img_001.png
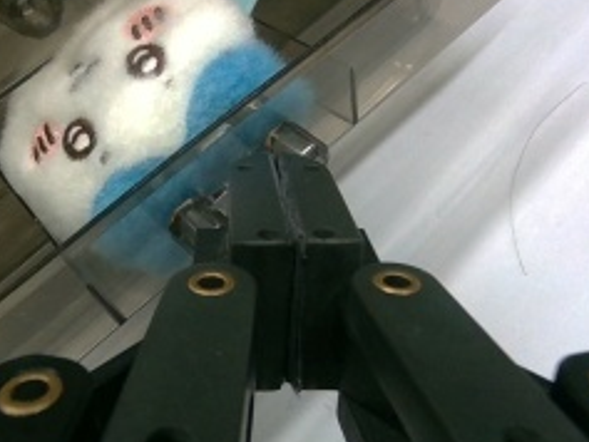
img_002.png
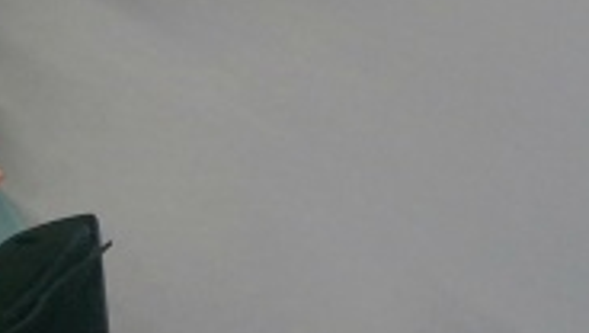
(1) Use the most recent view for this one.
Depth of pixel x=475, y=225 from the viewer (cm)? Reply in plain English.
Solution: It's 17.3 cm away.
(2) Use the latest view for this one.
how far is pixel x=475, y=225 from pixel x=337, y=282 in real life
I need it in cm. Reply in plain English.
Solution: 4.2 cm or so.
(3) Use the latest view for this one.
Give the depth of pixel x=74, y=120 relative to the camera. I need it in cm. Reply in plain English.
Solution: 18.0 cm or so.
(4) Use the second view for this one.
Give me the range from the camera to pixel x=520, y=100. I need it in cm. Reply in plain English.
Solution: Around 21.6 cm.
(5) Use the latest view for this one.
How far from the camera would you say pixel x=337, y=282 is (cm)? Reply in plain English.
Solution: Roughly 15.3 cm.
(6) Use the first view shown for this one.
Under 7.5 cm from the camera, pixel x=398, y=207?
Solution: no
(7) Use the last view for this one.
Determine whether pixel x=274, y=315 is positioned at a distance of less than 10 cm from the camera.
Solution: no
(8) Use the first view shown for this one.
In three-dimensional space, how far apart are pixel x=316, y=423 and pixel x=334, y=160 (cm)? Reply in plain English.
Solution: About 8.1 cm, straight-line.
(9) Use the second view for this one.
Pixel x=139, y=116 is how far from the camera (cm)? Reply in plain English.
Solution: I'd estimate 18.4 cm.
